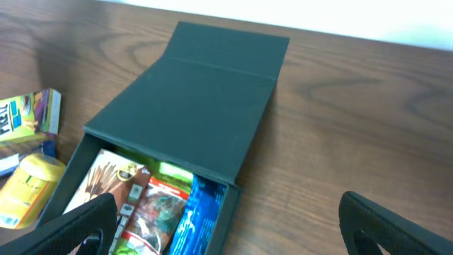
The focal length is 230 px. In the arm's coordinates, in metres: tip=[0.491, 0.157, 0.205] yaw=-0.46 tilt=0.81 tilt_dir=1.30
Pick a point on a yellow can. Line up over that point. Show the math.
Yellow can: at (30, 185)
Spot straight below the gripper: (257, 213)
Error right in the image ≈ -0.299 m
Error up in the image ≈ 0.031 m
Image right, in the arm's axes = (cos(yaw), sin(yaw)) = (cos(-0.46), sin(-0.46)) = (0.896, -0.444)
Image up, in the arm's axes = (-sin(yaw), cos(yaw)) = (0.444, 0.896)
Move = error right · image right + error up · image up = -0.299 · (0.896, -0.444) + 0.031 · (0.444, 0.896) = (-0.254, 0.161) m
New position = tip + move = (0.491, 0.157) + (-0.254, 0.161) = (0.237, 0.318) m
Length of the move = √((-0.254)² + 0.161²) = 0.301 m
Lined up before moving (within 0.02 m)? 0.301 ≥ 0.02, so no
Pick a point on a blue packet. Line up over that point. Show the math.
Blue packet: at (195, 227)
Spot straight below the gripper: (257, 213)
Error right in the image ≈ -0.067 m
Error up in the image ≈ -0.015 m
Image right, in the arm's axes = (cos(yaw), sin(yaw)) = (cos(-0.46), sin(-0.46)) = (0.896, -0.444)
Image up, in the arm's axes = (-sin(yaw), cos(yaw)) = (0.444, 0.896)
Move = error right · image right + error up · image up = -0.067 · (0.896, -0.444) + (-0.015) · (0.444, 0.896) = (-0.067, 0.016) m
New position = tip + move = (0.491, 0.157) + (-0.067, 0.016) = (0.424, 0.173) m
Length of the move = √((-0.067)² + 0.016²) = 0.069 m
Lined up before moving (within 0.02 m)? 0.069 ≥ 0.02, so no
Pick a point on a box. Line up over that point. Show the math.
Box: at (182, 117)
Spot straight below the gripper: (257, 213)
Error right in the image ≈ -0.086 m
Error up in the image ≈ 0.113 m
Image right, in the arm's axes = (cos(yaw), sin(yaw)) = (cos(-0.46), sin(-0.46)) = (0.896, -0.444)
Image up, in the arm's axes = (-sin(yaw), cos(yaw)) = (0.444, 0.896)
Move = error right · image right + error up · image up = -0.086 · (0.896, -0.444) + 0.113 · (0.444, 0.896) = (-0.027, 0.139) m
New position = tip + move = (0.491, 0.157) + (-0.027, 0.139) = (0.464, 0.296) m
Length of the move = √((-0.027)² + 0.139²) = 0.142 m
Lined up before moving (within 0.02 m)? 0.142 ≥ 0.02, so no
